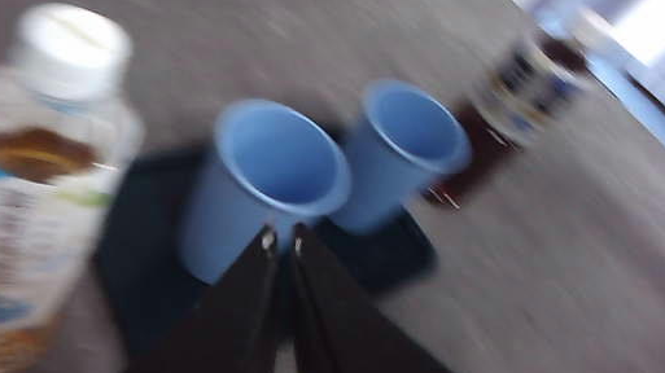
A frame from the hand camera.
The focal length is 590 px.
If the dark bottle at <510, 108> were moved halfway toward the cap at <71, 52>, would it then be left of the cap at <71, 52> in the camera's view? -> No
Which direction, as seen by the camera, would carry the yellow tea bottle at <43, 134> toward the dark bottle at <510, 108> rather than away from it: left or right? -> Right
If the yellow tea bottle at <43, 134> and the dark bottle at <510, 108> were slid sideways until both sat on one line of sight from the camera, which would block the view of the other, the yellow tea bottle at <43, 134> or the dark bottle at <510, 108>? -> The yellow tea bottle
